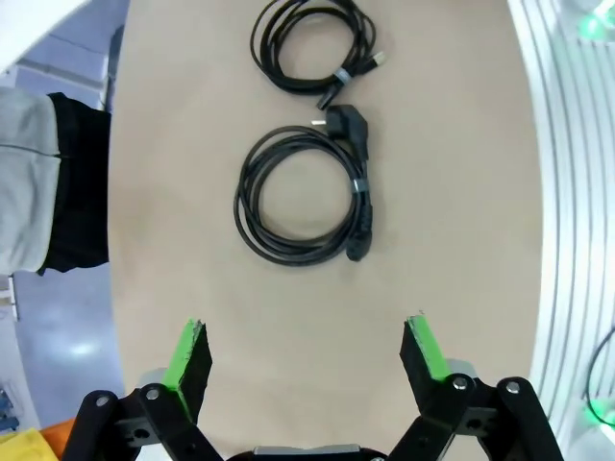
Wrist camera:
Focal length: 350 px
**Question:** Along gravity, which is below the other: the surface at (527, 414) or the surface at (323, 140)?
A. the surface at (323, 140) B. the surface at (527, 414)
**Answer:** A

